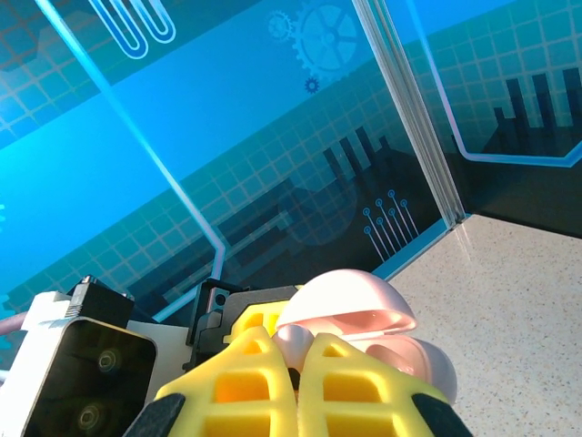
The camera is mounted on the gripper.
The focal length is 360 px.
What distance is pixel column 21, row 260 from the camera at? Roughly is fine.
60 cm.
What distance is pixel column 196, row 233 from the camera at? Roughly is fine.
69 cm.
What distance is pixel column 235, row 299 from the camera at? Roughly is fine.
16 cm.
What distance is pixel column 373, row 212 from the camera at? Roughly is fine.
81 cm.
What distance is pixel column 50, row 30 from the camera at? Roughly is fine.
54 cm.
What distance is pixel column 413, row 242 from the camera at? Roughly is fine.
85 cm.
